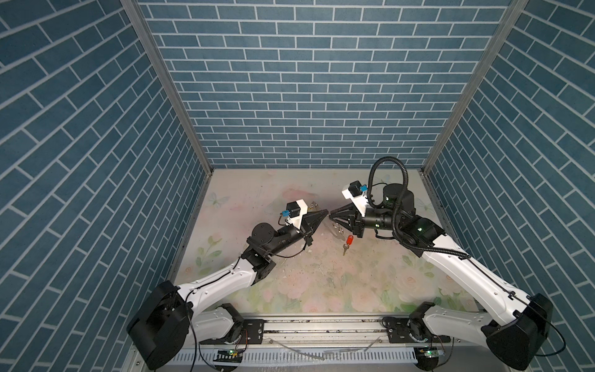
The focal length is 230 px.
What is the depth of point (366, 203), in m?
0.61
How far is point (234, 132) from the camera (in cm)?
109.3
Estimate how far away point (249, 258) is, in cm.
60.5
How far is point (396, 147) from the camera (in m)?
1.17
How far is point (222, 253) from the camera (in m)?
0.93
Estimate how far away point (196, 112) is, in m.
1.00
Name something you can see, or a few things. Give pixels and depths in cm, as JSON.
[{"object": "key with red tag", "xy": [349, 241], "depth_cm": 96.6}]
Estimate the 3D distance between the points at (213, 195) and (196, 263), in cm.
34.0
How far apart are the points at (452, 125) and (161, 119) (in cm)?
123.8
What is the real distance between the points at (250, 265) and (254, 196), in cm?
57.4
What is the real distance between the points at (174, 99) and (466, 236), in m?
1.34
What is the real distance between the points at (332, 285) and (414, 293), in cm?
29.9
